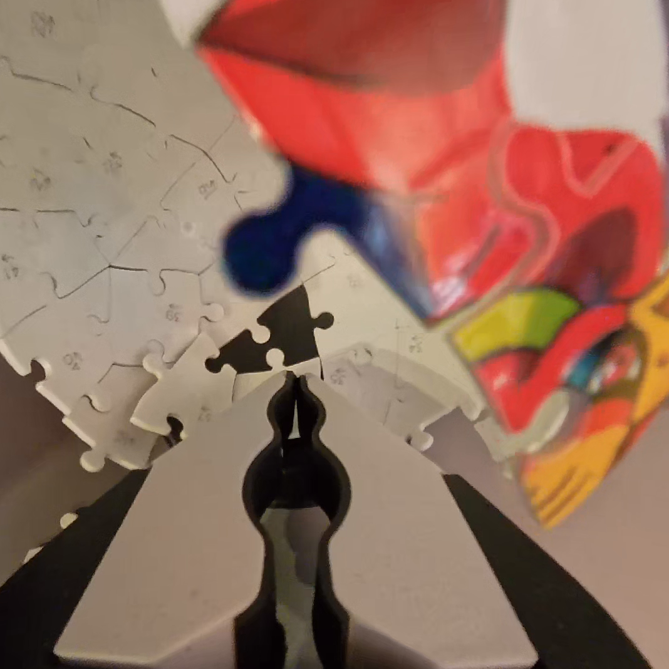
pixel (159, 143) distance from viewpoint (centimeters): 12.9
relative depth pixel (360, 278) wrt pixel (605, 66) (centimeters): 11.3
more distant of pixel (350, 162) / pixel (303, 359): pixel (303, 359)
